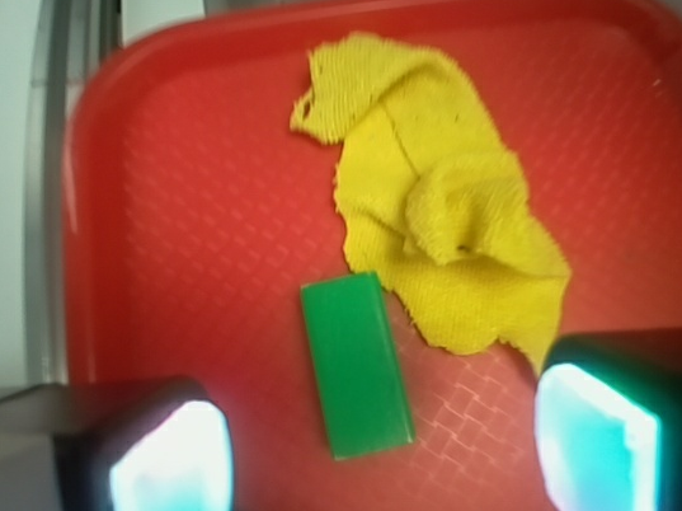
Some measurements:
Question: Which one would leave more free room on a small plate if set down on it, the yellow cloth near 431,196 or the green block near 366,409? Answer in JSON.
Answer: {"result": "the green block"}

Question: If you pull the red tray near 202,219 toward the centre of the photo, on which side of it are you, right or left? Answer in JSON.
Answer: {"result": "right"}

